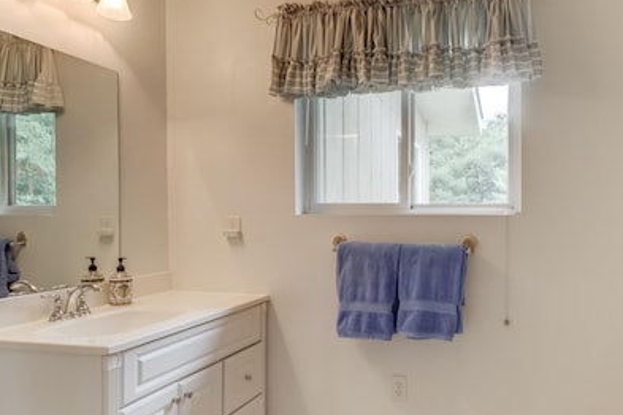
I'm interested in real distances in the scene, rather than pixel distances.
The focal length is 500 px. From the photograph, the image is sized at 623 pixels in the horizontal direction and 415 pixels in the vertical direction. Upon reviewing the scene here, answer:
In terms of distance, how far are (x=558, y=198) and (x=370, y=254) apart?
839mm

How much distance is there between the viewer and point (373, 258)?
2.18 meters

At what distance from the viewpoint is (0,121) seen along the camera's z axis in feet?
6.37

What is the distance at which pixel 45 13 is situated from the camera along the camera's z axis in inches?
83.1

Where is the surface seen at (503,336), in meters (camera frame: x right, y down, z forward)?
(0.84, 0.56, 2.07)

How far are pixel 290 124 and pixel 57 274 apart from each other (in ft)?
3.90

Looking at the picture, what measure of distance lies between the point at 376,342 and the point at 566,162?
1.16 m

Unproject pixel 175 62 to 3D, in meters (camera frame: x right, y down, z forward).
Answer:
(-0.69, -0.75, 2.71)

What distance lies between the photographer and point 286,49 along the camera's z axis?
2.37 metres

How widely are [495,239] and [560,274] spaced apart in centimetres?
30

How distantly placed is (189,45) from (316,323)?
1561mm

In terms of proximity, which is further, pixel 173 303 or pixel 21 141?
pixel 173 303

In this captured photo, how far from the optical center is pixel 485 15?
80.1 inches

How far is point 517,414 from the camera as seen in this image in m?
2.04

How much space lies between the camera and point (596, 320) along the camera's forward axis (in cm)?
194

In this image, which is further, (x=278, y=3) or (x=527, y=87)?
(x=278, y=3)

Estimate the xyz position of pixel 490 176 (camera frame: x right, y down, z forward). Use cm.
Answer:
(82, -14, 220)

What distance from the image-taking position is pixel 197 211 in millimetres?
2648

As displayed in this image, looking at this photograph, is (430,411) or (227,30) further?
(227,30)

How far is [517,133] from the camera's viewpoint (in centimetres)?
210

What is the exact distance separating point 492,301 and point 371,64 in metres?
1.17
